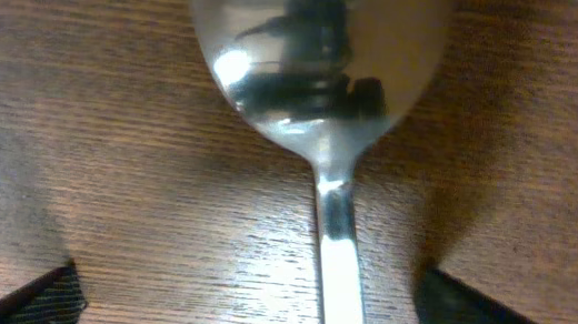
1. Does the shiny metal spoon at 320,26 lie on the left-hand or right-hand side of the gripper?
Right
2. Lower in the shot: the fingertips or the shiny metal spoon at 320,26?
The fingertips
